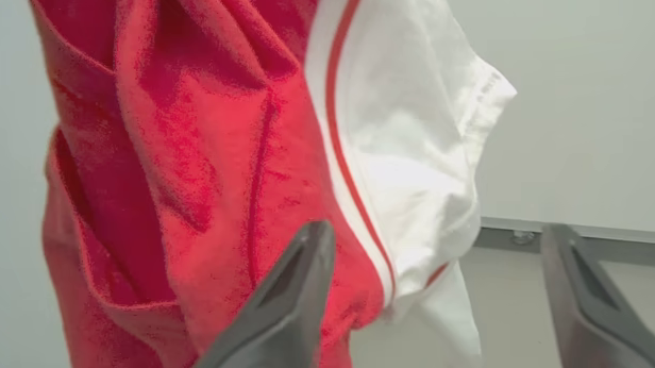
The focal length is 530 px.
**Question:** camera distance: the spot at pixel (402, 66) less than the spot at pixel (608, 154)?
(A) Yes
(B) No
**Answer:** (A)

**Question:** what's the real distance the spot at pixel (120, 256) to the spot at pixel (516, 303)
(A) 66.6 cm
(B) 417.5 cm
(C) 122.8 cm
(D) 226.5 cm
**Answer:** (A)

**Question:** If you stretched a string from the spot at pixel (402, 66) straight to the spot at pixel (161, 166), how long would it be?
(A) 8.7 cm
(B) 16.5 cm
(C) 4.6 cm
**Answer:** (A)

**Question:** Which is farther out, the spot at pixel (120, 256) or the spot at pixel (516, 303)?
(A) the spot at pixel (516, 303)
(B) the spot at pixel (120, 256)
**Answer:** (A)

